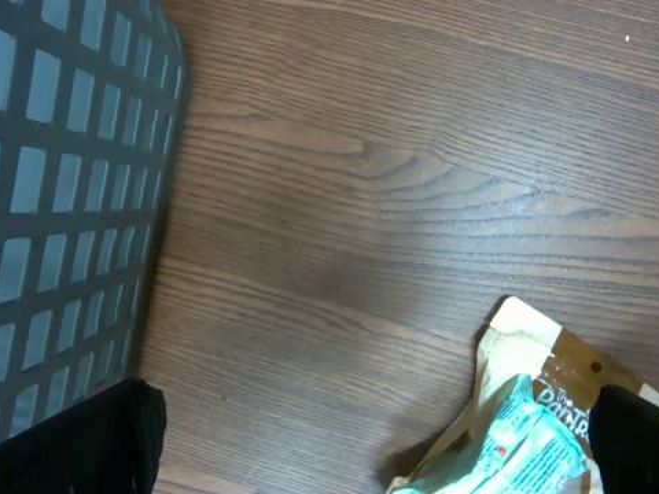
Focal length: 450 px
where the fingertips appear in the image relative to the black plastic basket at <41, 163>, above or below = Below.
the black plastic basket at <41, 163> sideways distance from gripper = Left: 5.3 in.
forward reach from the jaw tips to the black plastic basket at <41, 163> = 4.1 in.
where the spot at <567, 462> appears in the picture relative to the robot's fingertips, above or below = Below.
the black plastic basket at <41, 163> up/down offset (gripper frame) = Up: 0.9 in.
